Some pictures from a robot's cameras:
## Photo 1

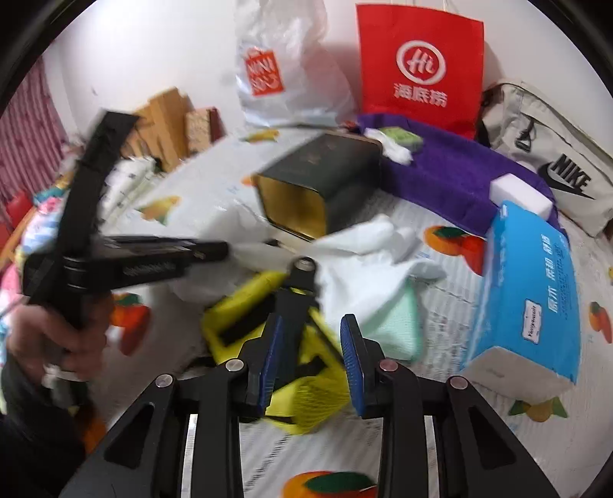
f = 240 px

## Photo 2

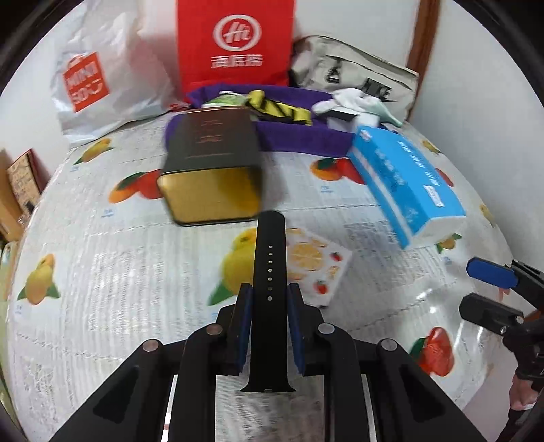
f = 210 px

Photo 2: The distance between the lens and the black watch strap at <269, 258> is 13.7 cm.
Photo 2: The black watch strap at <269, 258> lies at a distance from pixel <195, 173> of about 7.7 cm.
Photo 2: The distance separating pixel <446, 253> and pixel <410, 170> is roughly 11.5 cm.
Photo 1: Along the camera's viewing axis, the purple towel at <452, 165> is 29.9 cm out.
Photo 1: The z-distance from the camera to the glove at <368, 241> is 18.2 cm.
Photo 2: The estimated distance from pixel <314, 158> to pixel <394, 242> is 14.6 cm.
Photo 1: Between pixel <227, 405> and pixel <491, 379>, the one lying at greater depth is pixel <491, 379>.
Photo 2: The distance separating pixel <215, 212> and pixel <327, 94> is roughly 38.3 cm.
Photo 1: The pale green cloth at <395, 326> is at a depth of 14.8 cm.
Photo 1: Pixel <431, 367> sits 13.6 cm from the camera.
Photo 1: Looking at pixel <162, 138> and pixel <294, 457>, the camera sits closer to pixel <294, 457>.
